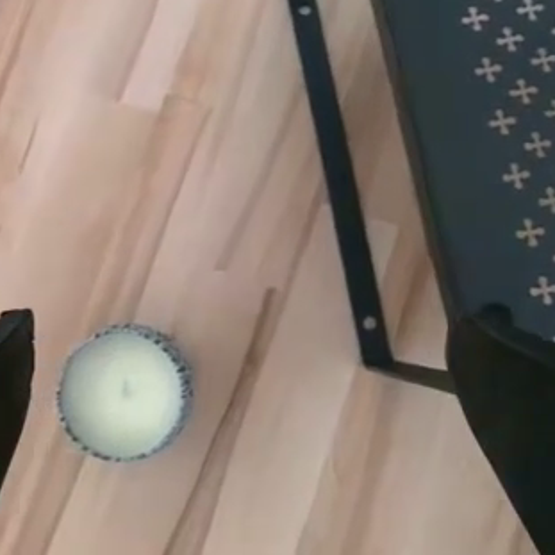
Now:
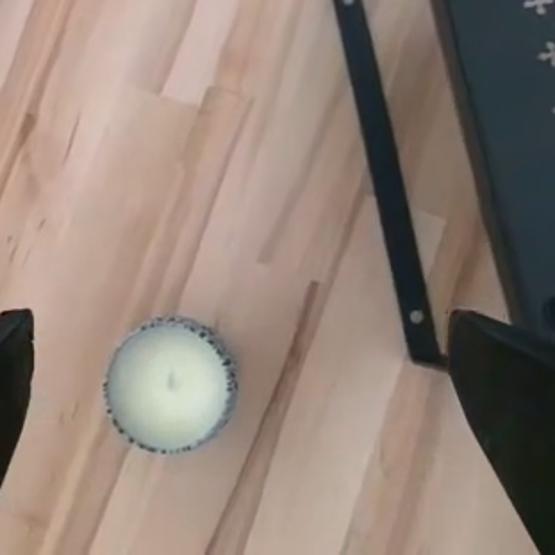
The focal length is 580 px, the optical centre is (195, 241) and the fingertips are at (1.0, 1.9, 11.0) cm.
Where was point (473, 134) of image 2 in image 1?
[413, 146]
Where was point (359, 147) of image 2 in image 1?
[315, 155]
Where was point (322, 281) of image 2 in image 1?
[278, 287]
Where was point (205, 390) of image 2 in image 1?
[159, 397]
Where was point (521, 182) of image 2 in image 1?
[458, 193]
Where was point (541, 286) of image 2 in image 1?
[477, 293]
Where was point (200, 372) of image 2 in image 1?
[155, 379]
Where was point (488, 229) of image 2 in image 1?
[428, 239]
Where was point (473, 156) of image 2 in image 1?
[414, 170]
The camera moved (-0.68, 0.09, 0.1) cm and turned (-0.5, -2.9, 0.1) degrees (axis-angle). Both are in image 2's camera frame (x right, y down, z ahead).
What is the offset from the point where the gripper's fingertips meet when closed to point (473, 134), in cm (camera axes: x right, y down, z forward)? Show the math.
In image 1: (413, 146)
Lens distortion: small
With the camera's turn undone = (413, 146) rotated by (0.5, 2.9, -0.1) degrees = (447, 138)
Parallax in x = 447 - 473 = -26 px
Pixels from centre = 447 - 195 = 252 px
Depth = (focal length * move right - pixels from centre * move ahead) / parallax = (580 * (-0.68) - 252 * 0.1) / (-26) = (-394.4 - 25.2) / (-26) = -419.6 / (-26) = 16.1 cm
Right of the camera = (x - centre x) * depth / focal length = (473 - 195) * 16.1 / 580 = 7.7 cm
Down from the camera = (y - centre y) * depth / focal length = (134 - 241) * 16.1 / 580 = -3.0 cm
From the fingertips = (right, down, depth) - fingertips = (7.7, -3.0, 16.1) - (1.0, 1.9, 11.0) = (6.7, -4.9, 5.1) cm
Between the fingers? no
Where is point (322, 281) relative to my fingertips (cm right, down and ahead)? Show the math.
In image 1: (278, 287)
Lens distortion: small
With the camera's turn undone = (278, 287) rotated by (0.5, 2.9, -0.1) degrees = (308, 282)
Parallax in x = 308 - 322 = -14 px
Pixels from centre = 308 - 195 = 113 px
Depth = (focal length * move right - pixels from centre * move ahead) / parallax = (580 * (-0.68) - 113 * 0.1) / (-14) = (-394.4 - 11.3) / (-14) = -405.7 / (-14) = 29.0 cm
Right of the camera = (x - centre x) * depth / focal length = (322 - 195) * 29.0 / 580 = 6.3 cm
Down from the camera = (y - centre y) * depth / focal length = (281 - 241) * 29.0 / 580 = 2.0 cm
From the fingertips = (right, down, depth) - fingertips = (6.3, 2.0, 29.0) - (1.0, 1.9, 11.0) = (5.3, 0.1, 18.0) cm
Between the fingers? no
